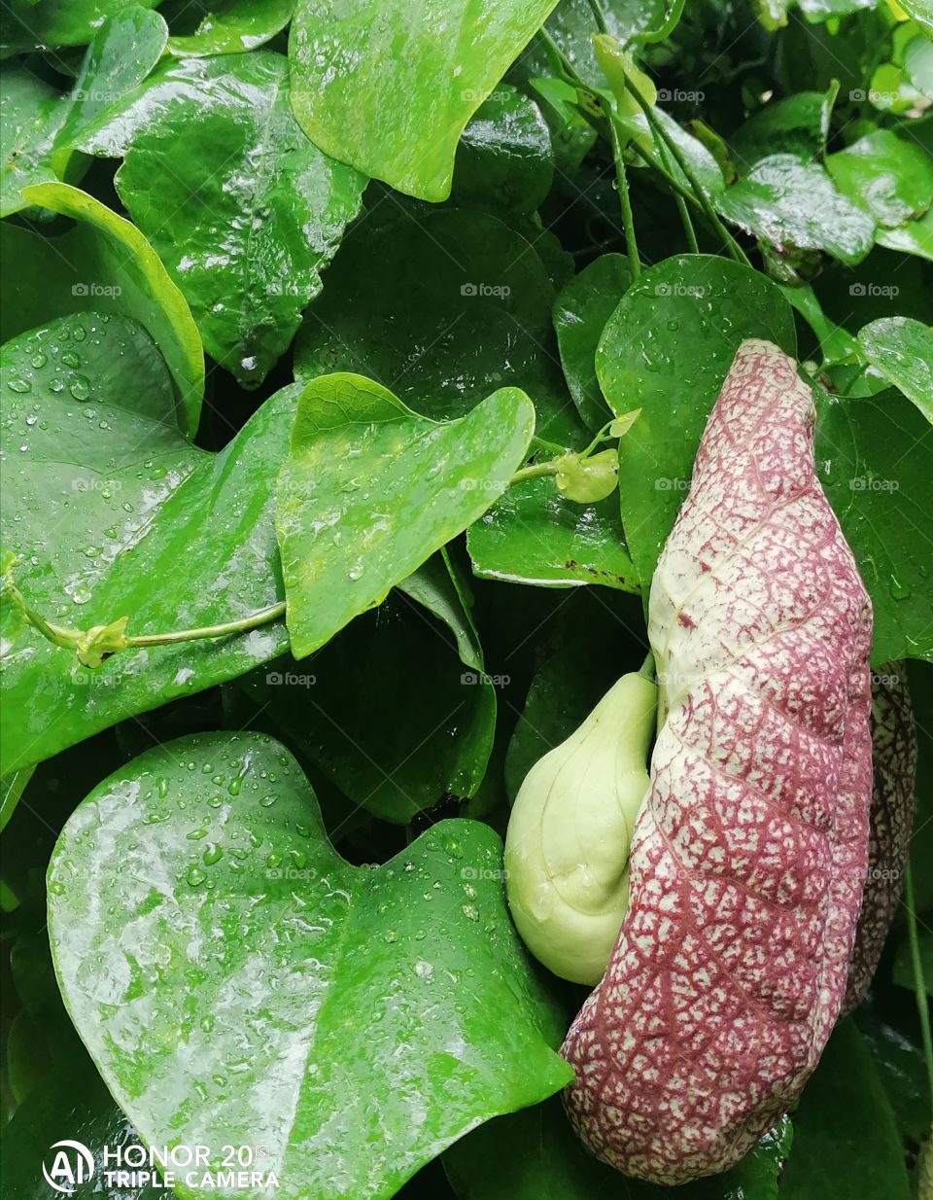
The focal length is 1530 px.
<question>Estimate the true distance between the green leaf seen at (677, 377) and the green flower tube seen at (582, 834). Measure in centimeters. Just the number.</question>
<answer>9.9</answer>
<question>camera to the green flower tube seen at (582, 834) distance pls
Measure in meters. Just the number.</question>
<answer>0.287</answer>
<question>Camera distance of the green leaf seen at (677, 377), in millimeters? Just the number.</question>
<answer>320</answer>
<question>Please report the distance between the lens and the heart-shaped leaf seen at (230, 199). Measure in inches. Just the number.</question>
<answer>13.0</answer>
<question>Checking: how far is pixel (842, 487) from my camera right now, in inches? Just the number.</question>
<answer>12.8</answer>
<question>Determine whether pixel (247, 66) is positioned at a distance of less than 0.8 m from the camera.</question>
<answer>Yes</answer>
